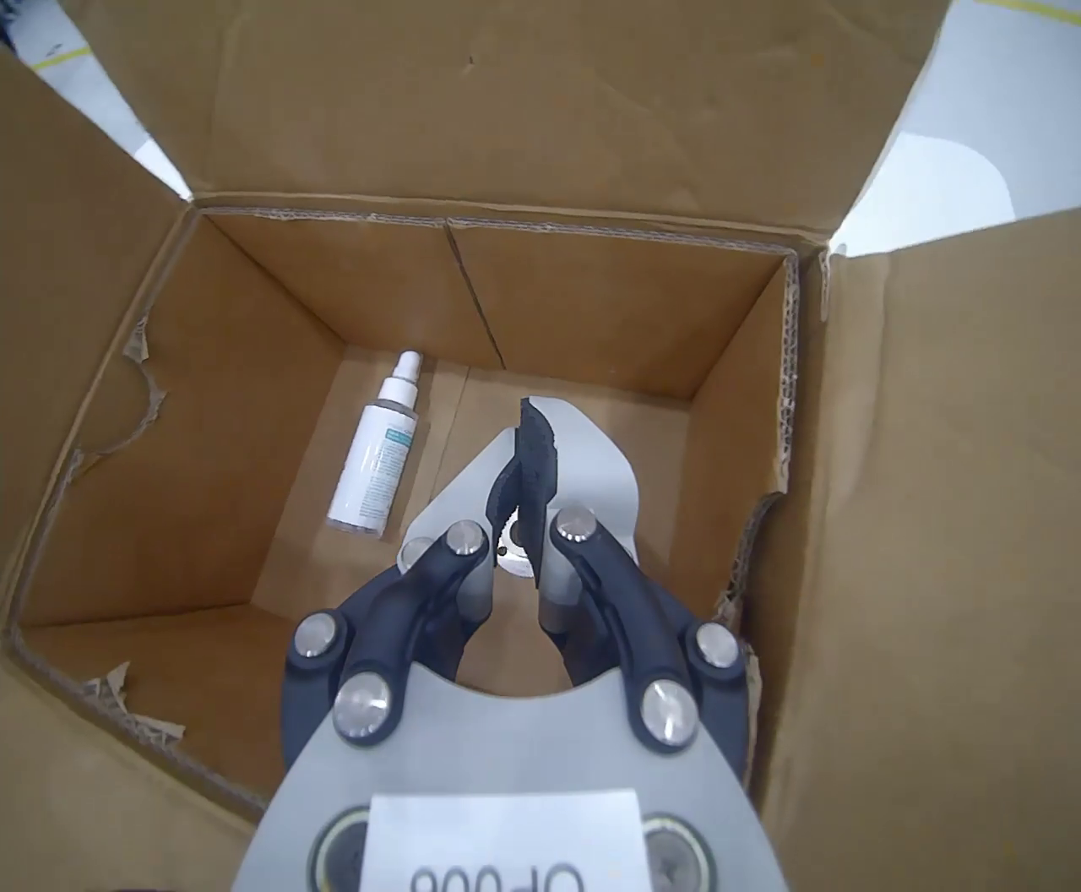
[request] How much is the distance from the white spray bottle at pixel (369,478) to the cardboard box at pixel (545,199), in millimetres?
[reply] 205
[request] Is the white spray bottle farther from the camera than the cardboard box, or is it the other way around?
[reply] white spray bottle
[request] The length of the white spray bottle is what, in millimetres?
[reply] 137
